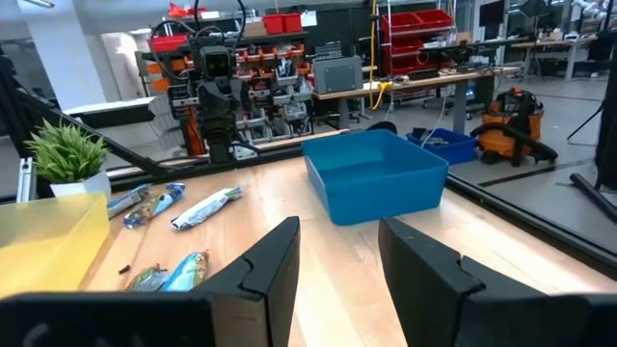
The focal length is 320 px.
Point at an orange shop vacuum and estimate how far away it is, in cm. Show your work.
Location: (506, 134)
Edge pixels: (498, 94), (520, 164)
Size in the image = sqrt((520 - 498)^2 + (164 - 94)^2) = 73 px
Actual size ≈ 57.4 cm
Distance = focal length * actual size / size in the image = 320 * 57.4 / 73 = 251.6 cm
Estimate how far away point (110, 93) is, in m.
4.147
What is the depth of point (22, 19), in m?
3.821
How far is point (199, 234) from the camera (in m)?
0.486
